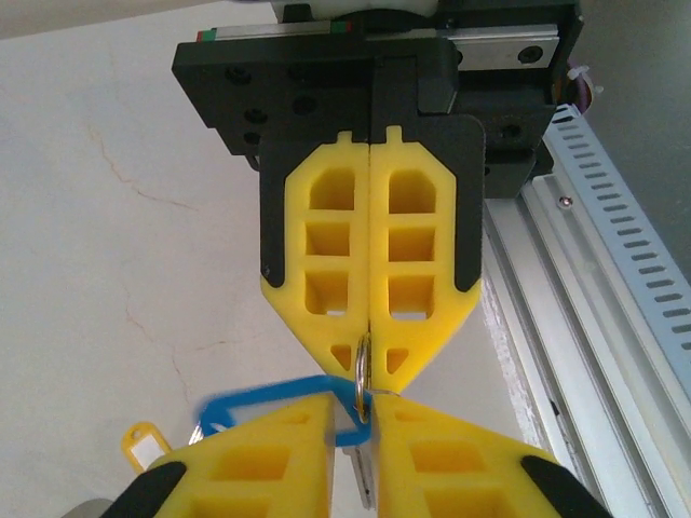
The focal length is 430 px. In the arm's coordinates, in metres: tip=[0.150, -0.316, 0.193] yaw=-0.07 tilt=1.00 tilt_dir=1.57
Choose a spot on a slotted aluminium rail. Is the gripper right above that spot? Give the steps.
Slotted aluminium rail: pixel (605, 270)
Going straight down, the gripper lands at: (386, 477)
Gap right in the picture ≈ 0.160 m
Gap up in the picture ≈ 0.129 m
Picture right, in the arm's axes = (cos(yaw), sin(yaw)) = (cos(-0.07), sin(-0.07)) = (0.998, -0.070)
Picture up, in the arm's axes = (-sin(yaw), cos(yaw)) = (0.070, 0.998)
Move = gap right * picture right + gap up * picture up = 0.160 * (0.998, -0.070) + 0.129 * (0.070, 0.998) = (0.169, 0.118) m
Target = tip + move = (0.150, -0.316) + (0.169, 0.118) = (0.319, -0.198) m
Distance to move = sqrt(0.169^2 + 0.118^2) = 0.206 m
Lined up (within 0.02 m)? 0.206 >= 0.02, so no
